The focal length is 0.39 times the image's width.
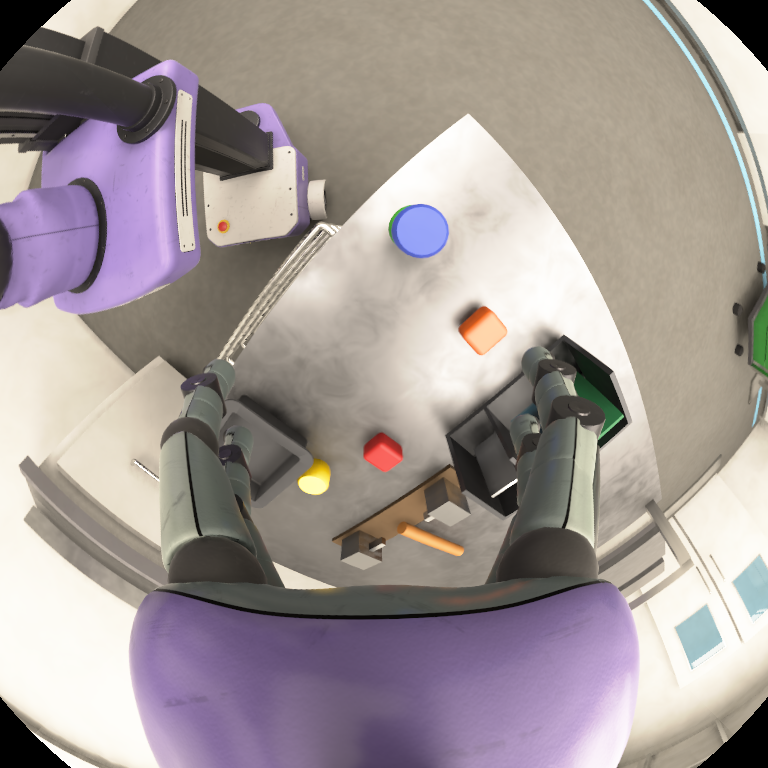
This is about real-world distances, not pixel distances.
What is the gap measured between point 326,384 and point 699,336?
8.071 ft

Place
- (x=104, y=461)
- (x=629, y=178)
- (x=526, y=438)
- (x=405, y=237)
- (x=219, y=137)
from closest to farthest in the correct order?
(x=526, y=438) → (x=405, y=237) → (x=219, y=137) → (x=104, y=461) → (x=629, y=178)

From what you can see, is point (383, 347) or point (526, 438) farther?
point (383, 347)

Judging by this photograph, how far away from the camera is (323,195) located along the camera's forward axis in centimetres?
85.3

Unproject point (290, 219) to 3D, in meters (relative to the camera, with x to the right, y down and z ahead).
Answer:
(-0.288, -0.507, 0.794)

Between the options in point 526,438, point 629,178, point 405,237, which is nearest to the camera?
point 526,438

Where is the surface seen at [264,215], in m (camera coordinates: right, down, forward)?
(-0.374, -0.528, 0.781)

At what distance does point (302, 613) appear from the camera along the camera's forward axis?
0.028 m

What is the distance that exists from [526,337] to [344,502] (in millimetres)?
469

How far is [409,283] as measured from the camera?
1.245ft

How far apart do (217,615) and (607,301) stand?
5.483 feet

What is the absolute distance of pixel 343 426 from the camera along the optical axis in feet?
1.606

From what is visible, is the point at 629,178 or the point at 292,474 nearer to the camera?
the point at 292,474

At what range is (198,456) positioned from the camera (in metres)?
0.061

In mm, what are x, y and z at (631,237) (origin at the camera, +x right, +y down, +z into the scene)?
(1229, -728, 993)

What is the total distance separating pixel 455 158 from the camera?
0.972 feet

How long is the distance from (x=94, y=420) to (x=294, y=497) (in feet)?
2.944

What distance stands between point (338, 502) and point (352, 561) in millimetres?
156

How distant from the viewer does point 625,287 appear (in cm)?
112.2

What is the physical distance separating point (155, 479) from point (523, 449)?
1068mm

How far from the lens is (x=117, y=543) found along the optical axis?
0.519m

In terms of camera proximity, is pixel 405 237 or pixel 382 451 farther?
pixel 382 451

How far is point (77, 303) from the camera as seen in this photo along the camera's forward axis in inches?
9.94
